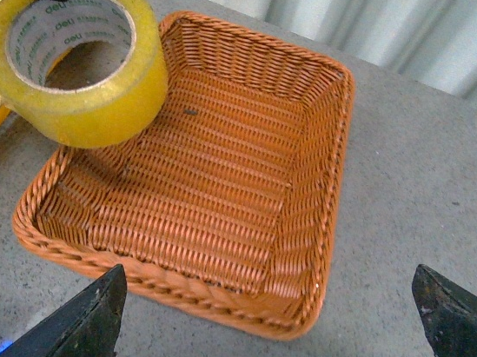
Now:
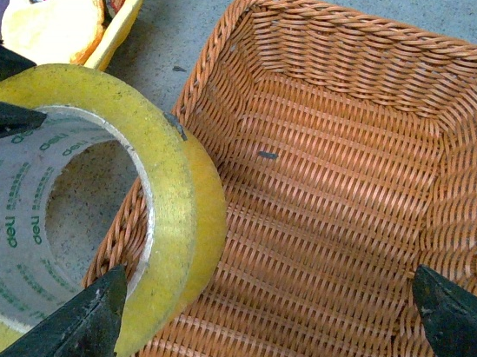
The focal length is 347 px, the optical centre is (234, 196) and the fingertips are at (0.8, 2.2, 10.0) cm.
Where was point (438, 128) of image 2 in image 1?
[302, 107]
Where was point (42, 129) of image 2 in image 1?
[64, 8]
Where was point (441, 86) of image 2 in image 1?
[301, 79]
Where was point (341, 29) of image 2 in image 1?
[238, 38]
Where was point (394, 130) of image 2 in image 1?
[275, 105]
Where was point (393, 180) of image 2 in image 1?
[274, 131]
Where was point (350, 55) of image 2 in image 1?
[245, 56]
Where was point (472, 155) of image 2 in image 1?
[319, 117]
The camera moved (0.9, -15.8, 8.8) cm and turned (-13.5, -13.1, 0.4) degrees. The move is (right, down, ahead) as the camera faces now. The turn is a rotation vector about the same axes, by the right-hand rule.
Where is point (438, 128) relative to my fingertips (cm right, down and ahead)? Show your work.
Match in image 1: (302, 107)
Lens distortion: small
With the camera's turn undone = (302, 107) rotated by (13.5, 13.1, -0.4) degrees = (401, -1)
Disparity in y = -1 - 128 = -129 px
Pixels from centre = -1 - 196 = -197 px
Depth = (focal length * move down - pixels from centre * move ahead) / disparity = (347 * (-15.8) - (-197) * 8.8) / (-129) = (-5482.6 - (-1733.6)) / (-129) = -3749 / (-129) = 29.1 cm
Right of the camera = (x - centre x) * depth / focal length = (438 - 234) * 29.1 / 347 = 17.1 cm
Down from the camera = (y - centre y) * depth / focal length = (128 - 196) * 29.1 / 347 = -5.7 cm
From the fingertips = (right, down, depth) - fingertips = (17.1, -5.7, 29.1) - (0.8, 2.2, 10.0) = (16.3, -7.9, 19.1) cm
Is that point where the fingertips would close? no
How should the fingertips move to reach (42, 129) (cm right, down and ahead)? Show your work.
Match in image 1: (64, 8)
Lens distortion: small
With the camera's turn undone = (64, 8) rotated by (13.5, 13.1, -0.4) degrees = (133, -90)
Disparity in y = -90 - 129 = -219 px
Pixels from centre = -90 - 196 = -286 px
Depth = (focal length * move down - pixels from centre * move ahead) / disparity = (347 * (-15.8) - (-286) * 8.8) / (-219) = (-5482.6 - (-2516.8)) / (-219) = -2965.8 / (-219) = 13.5 cm
Right of the camera = (x - centre x) * depth / focal length = (42 - 234) * 13.5 / 347 = -7.5 cm
Down from the camera = (y - centre y) * depth / focal length = (129 - 196) * 13.5 / 347 = -2.6 cm
From the fingertips = (right, down, depth) - fingertips = (-7.5, -2.6, 13.5) - (0.8, 2.2, 10.0) = (-8.3, -4.8, 3.5) cm
Is that point where the fingertips would close? no
